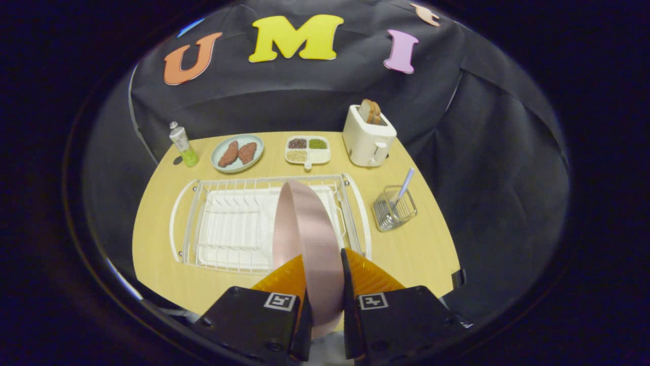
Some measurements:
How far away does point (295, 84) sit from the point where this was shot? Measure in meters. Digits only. 0.531
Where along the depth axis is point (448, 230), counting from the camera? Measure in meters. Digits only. 0.444
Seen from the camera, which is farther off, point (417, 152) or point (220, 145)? point (417, 152)
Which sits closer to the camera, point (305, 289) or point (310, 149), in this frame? point (305, 289)
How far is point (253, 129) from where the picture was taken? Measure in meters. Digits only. 0.665
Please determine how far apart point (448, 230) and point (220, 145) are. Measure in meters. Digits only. 0.924
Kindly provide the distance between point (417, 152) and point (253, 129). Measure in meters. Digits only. 1.005
